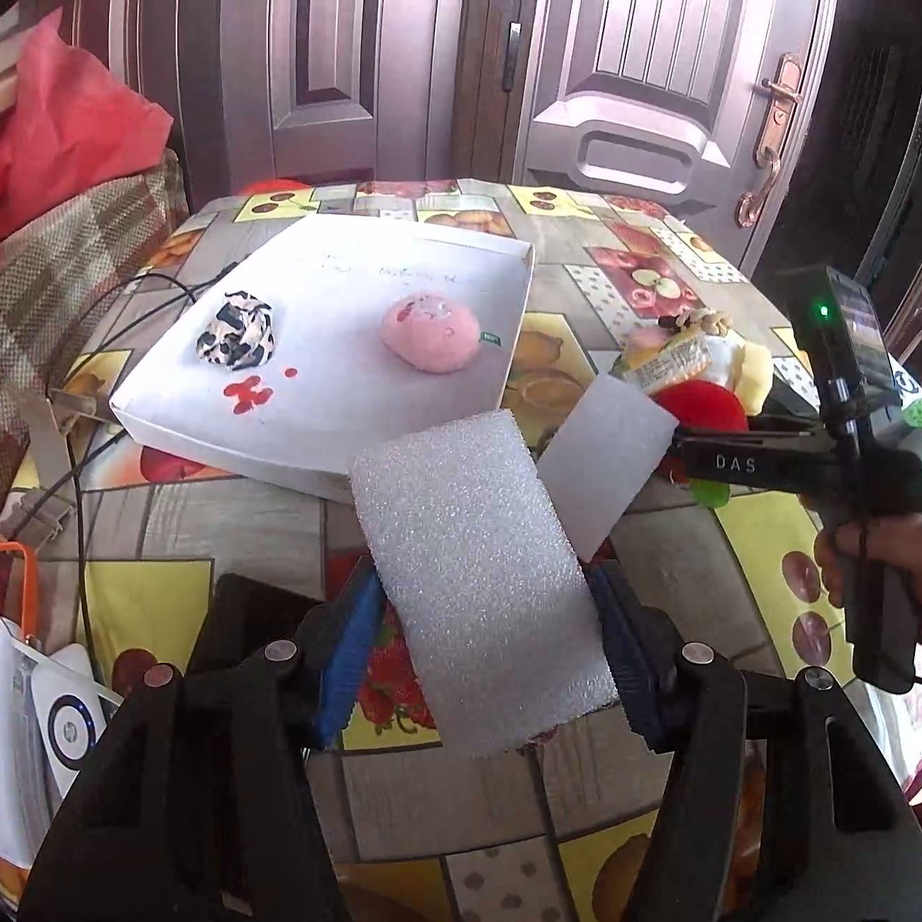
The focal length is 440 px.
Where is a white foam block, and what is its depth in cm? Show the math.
Pixel: (478, 568)
Edge pixels: (399, 614), (572, 550)
Apparent size = sqrt((572 - 399)^2 + (614 - 550)^2) = 184 px
Real size: about 4.7 cm
Depth = focal length * real size / apparent size = 440 * 4.7 / 184 = 11.2 cm
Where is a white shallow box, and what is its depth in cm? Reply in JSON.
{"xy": [328, 276], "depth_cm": 38.1}
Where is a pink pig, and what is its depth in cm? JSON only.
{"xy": [430, 331], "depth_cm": 27.9}
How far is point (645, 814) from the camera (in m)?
0.148
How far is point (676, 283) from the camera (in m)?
0.482
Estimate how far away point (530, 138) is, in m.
0.741
